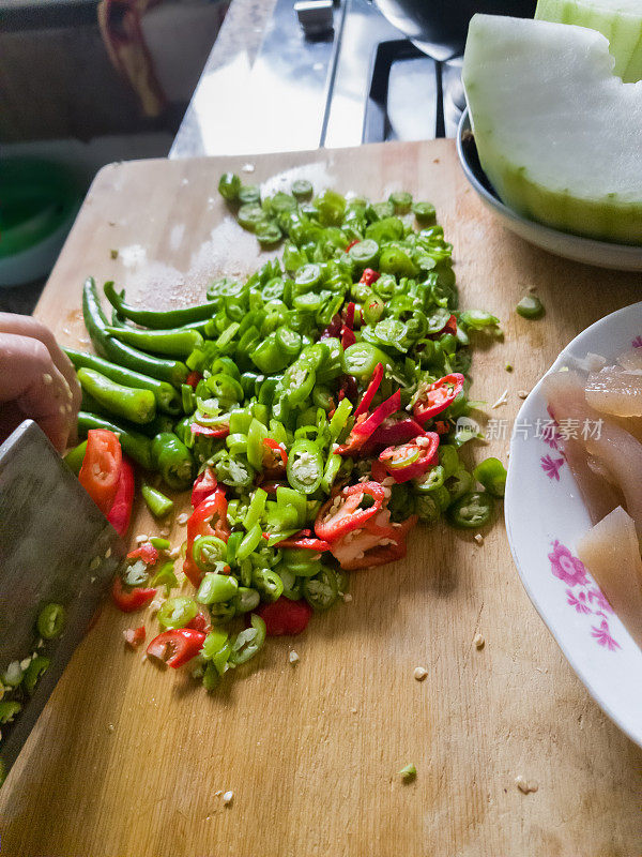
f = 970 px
Checking: how far is the spot at pixel x=322, y=90 from my camera right now? The spot at pixel x=322, y=90 appears at a camera distance of 0.629 m.
Checking: how far is the whole green chili pepper located at x=130, y=379 from my camera right now? The whole green chili pepper located at x=130, y=379 appears at a camera distance of 0.438 m.
Checking: how far is the red chili slice located at x=101, y=467 from my camera right now? The red chili slice located at x=101, y=467 appears at a camera distance of 0.405 m.
